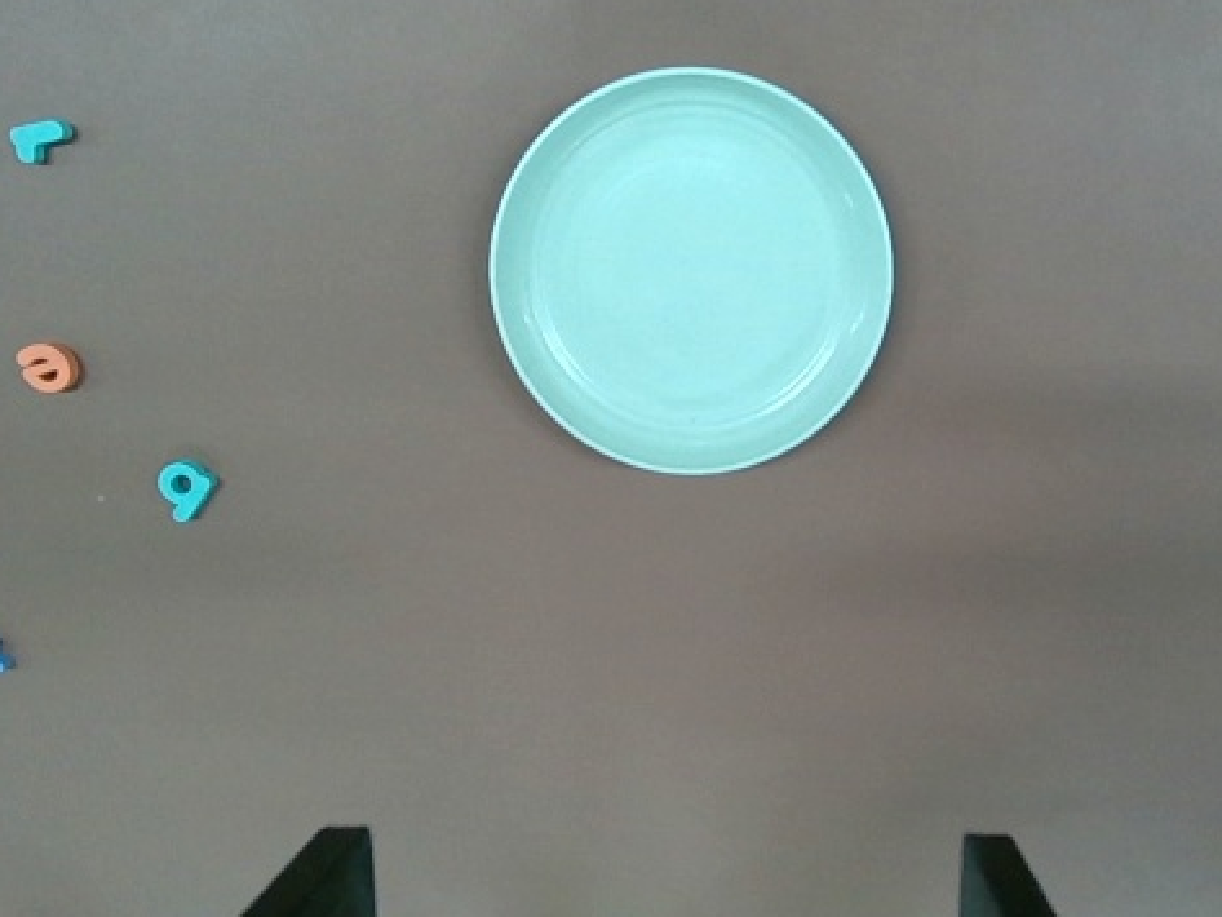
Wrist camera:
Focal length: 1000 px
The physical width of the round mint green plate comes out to 197 millimetres.
